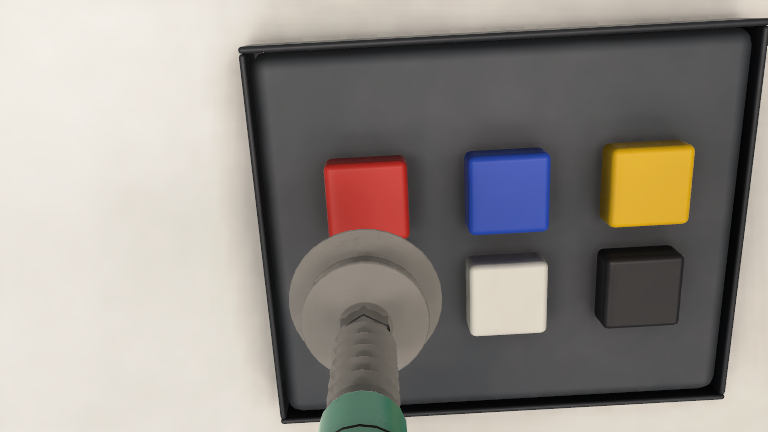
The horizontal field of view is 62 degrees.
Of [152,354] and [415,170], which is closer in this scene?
[415,170]

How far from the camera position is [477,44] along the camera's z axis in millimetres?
278

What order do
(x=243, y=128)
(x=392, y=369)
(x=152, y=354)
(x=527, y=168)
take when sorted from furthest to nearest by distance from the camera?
(x=152, y=354)
(x=243, y=128)
(x=527, y=168)
(x=392, y=369)

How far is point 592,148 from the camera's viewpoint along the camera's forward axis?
0.289 m

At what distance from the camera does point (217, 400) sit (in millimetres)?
349

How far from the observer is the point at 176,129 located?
304mm

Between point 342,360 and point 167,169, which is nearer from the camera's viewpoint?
point 342,360

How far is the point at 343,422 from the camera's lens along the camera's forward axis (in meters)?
0.119

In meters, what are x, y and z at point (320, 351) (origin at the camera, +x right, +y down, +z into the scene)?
(-0.017, 0.037, 0.177)

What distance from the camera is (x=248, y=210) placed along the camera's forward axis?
31.7 centimetres

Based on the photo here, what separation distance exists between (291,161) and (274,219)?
0.029 meters

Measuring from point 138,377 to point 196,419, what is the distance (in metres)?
0.039

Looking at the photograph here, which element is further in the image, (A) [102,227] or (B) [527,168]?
(A) [102,227]

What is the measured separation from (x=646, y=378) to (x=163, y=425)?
0.257m

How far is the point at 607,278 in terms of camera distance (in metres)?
0.293

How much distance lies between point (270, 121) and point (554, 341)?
173mm

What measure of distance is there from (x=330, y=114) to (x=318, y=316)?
0.130 meters

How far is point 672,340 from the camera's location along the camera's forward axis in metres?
0.318

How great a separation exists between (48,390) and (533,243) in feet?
0.873

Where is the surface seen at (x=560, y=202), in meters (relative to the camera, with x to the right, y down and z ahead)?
(0.081, -0.006, 0.296)

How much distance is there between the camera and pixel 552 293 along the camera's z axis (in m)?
0.310

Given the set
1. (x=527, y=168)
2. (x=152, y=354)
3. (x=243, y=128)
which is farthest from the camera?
(x=152, y=354)

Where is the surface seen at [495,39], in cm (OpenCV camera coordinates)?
(4.7, -7.5, 27.2)
